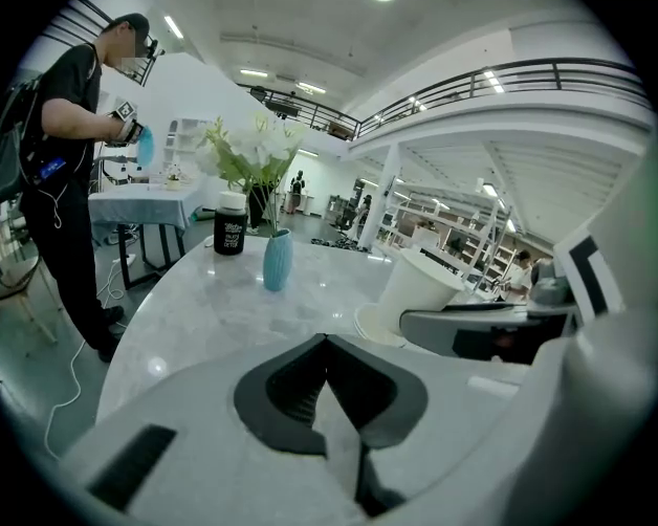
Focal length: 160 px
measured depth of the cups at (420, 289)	12.2 cm
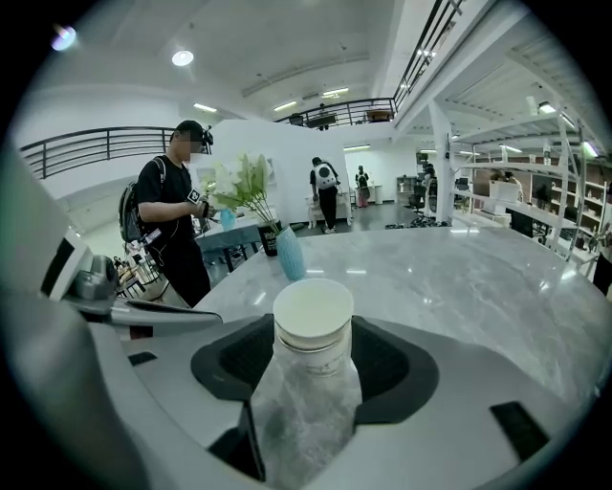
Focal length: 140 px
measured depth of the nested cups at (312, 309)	11.0 cm
